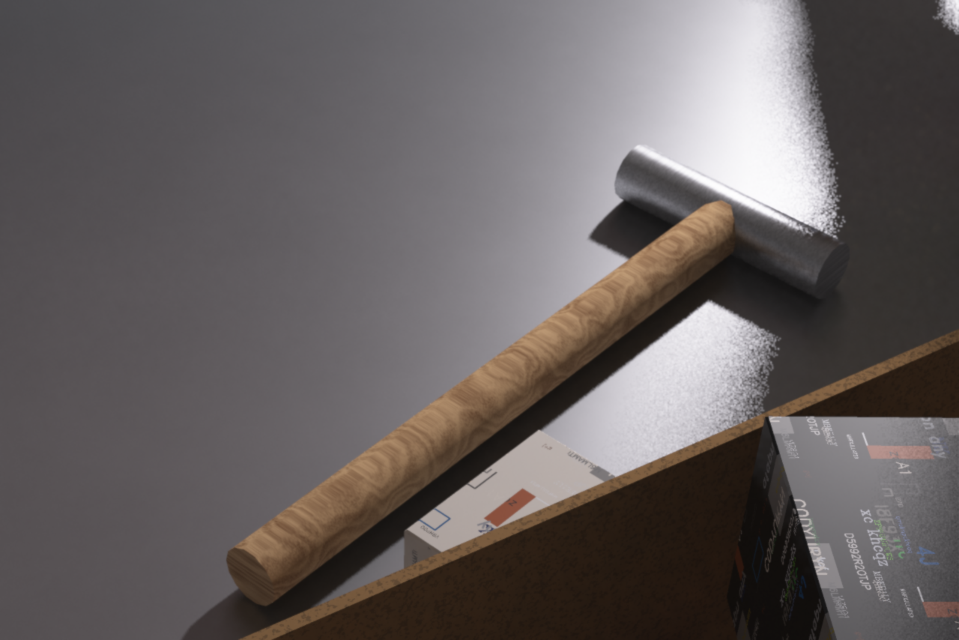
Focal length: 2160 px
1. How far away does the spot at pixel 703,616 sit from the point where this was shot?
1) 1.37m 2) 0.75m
2)
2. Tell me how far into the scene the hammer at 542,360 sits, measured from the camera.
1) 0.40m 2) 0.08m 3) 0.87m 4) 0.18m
3)
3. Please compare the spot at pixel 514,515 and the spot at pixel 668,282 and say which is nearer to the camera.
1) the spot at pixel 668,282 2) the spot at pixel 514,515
2)
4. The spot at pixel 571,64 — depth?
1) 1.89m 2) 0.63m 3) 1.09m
3)
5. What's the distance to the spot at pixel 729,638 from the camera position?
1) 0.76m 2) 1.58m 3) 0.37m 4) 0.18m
1)
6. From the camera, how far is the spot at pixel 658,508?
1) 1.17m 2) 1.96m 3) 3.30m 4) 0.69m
4)
